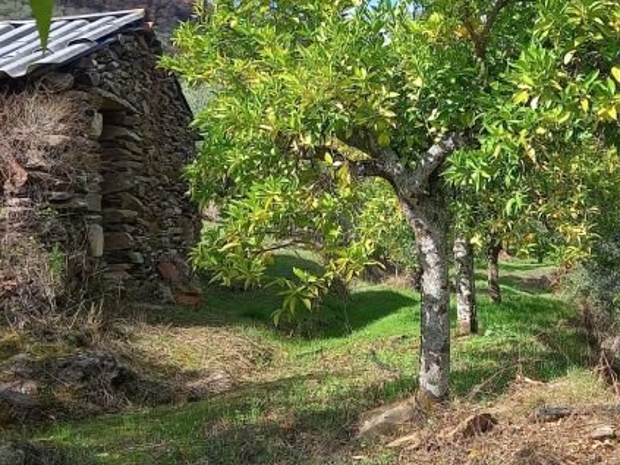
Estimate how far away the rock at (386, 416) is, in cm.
482.8
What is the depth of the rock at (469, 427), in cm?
453.3
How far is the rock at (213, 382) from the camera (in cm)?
659.4
